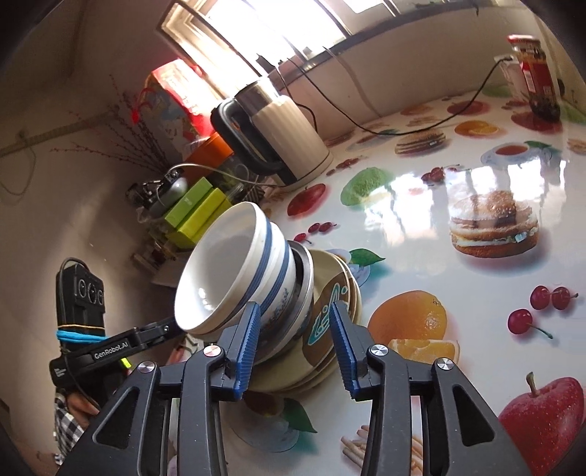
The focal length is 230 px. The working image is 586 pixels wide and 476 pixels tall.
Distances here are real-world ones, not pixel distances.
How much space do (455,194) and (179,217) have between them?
1.821ft

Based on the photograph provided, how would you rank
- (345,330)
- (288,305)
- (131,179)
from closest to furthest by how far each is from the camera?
(345,330), (288,305), (131,179)

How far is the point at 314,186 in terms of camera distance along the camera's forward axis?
0.416 m

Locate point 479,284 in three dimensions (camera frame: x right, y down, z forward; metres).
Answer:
(0.140, 0.027, 0.125)

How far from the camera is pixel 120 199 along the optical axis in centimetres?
85.9

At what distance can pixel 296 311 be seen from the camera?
151 millimetres

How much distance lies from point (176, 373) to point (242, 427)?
0.532 feet

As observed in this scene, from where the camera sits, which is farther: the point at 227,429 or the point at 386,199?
the point at 386,199

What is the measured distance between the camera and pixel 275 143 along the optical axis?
15.70 inches

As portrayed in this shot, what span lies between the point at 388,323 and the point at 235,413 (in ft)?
0.580

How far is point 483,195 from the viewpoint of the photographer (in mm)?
162

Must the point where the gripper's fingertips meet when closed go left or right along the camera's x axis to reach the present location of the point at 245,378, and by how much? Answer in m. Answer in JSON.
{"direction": "left", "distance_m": 0.019}

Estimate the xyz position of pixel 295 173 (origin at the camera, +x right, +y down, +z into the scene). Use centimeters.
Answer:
(0.6, -15.1, 43.8)

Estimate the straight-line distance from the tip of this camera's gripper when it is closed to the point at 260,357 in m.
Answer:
0.048

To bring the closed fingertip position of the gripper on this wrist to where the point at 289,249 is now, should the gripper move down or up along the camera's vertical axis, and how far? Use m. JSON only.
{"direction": "up", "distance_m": 0.036}

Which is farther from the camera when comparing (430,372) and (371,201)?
(371,201)

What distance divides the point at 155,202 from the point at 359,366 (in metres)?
0.617

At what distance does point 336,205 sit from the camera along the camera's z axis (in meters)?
0.321

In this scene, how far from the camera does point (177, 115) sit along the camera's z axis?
20.34 inches

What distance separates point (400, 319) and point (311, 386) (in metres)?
0.085

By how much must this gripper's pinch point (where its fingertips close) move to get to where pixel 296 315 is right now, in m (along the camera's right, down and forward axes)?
(0.001, 0.009, 0.020)

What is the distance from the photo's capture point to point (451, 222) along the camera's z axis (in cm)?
17.5

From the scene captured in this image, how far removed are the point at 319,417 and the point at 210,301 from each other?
134mm

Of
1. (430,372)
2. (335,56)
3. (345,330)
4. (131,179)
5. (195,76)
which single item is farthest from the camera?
(131,179)

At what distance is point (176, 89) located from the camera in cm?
47.1

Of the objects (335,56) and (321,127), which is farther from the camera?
(321,127)

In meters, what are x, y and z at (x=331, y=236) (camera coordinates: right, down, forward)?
(0.049, -0.015, 0.283)
